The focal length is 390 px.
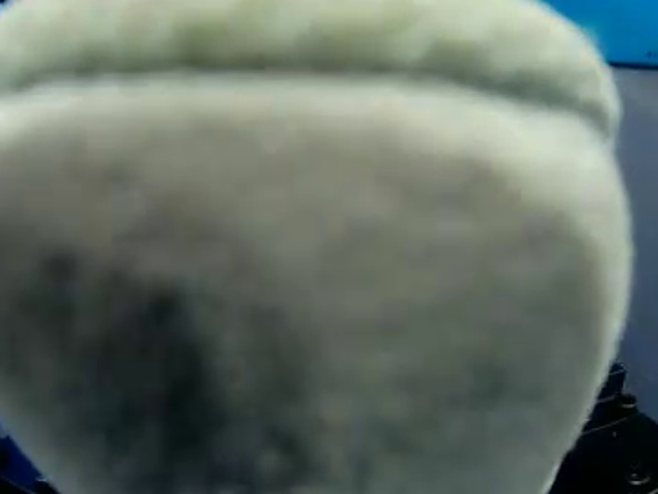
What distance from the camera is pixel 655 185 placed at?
0.574 ft

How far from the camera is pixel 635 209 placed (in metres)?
0.164

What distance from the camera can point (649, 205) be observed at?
16.4 cm

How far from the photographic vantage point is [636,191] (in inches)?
6.84

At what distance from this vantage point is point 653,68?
33.3 centimetres

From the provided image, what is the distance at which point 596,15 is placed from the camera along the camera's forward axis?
0.294 metres

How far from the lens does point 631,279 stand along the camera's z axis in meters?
0.135

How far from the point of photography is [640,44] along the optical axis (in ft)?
1.034

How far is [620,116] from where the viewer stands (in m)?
0.242
